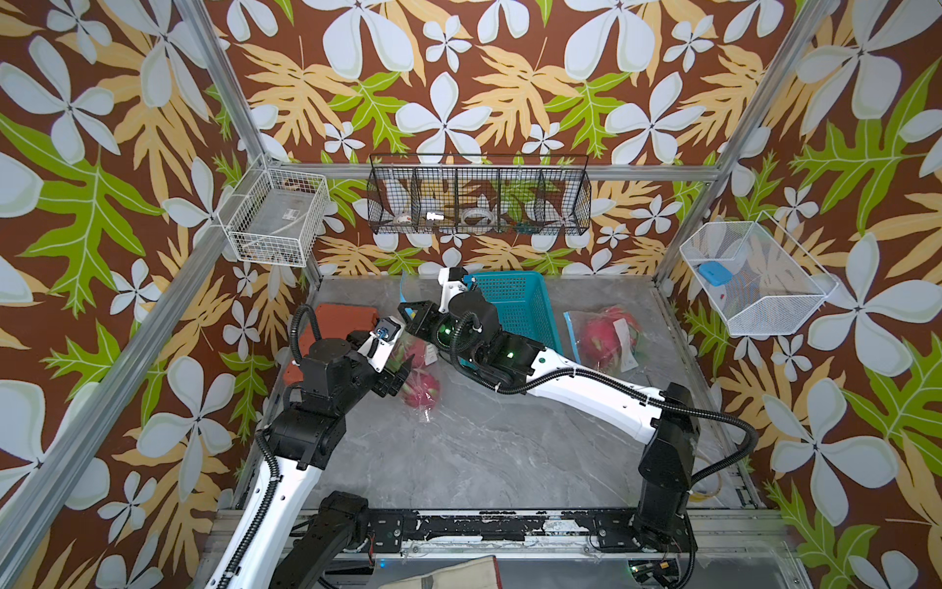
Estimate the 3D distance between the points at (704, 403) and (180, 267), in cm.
125.7
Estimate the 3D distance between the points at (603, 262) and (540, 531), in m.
0.838
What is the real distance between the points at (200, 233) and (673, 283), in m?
1.310
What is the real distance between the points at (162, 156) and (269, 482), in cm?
60.3
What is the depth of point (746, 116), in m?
0.837
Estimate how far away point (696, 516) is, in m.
0.789
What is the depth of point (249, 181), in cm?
86.9
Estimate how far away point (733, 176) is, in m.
0.927
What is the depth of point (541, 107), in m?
0.837
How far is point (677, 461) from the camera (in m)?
0.438
